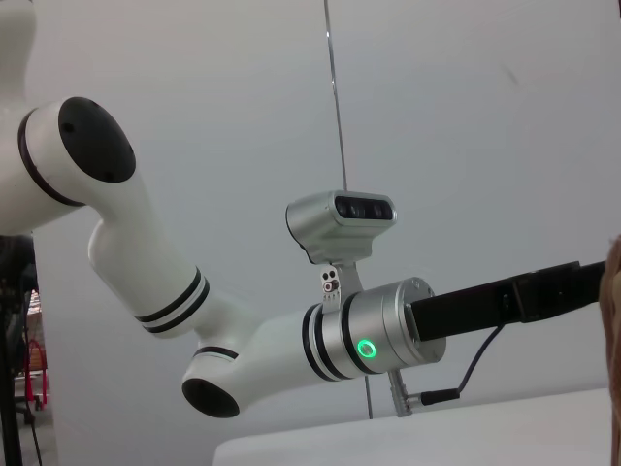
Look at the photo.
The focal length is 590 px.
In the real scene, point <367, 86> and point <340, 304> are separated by 423 mm, point to point.
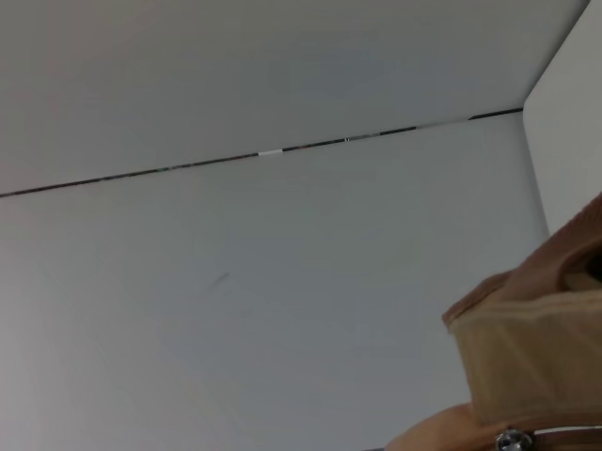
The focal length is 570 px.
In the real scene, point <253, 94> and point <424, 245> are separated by 290 mm, point to point.
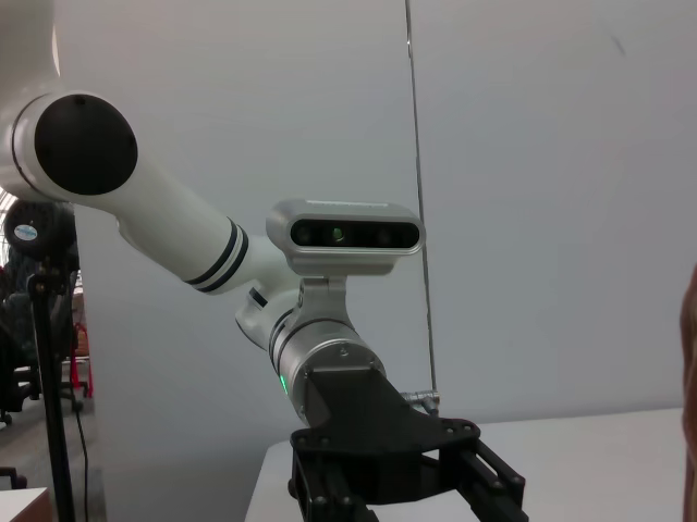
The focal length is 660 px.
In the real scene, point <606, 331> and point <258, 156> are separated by 444 mm, point to point.
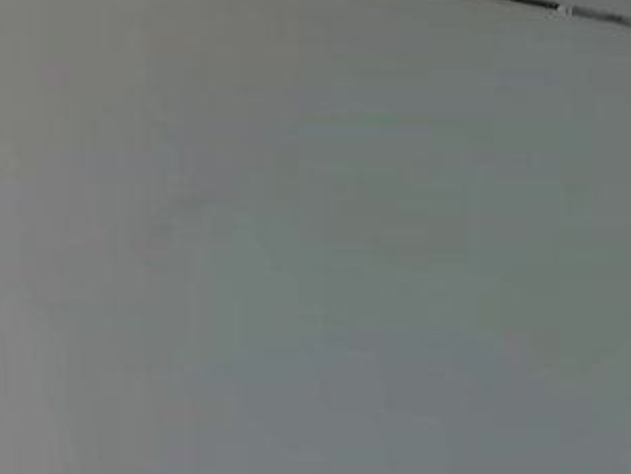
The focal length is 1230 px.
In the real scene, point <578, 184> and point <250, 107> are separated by 196 mm, point to point.
